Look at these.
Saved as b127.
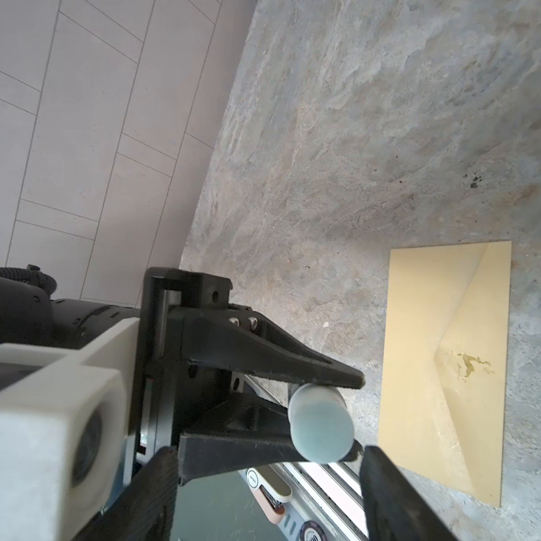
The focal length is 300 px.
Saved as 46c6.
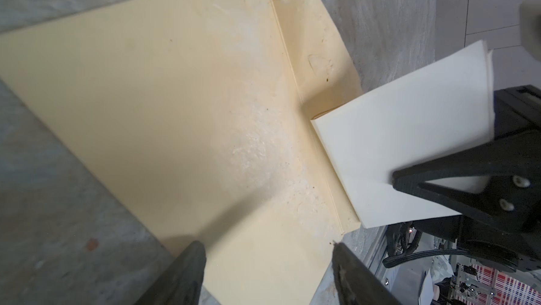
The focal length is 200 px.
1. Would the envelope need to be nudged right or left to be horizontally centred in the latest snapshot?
Right.
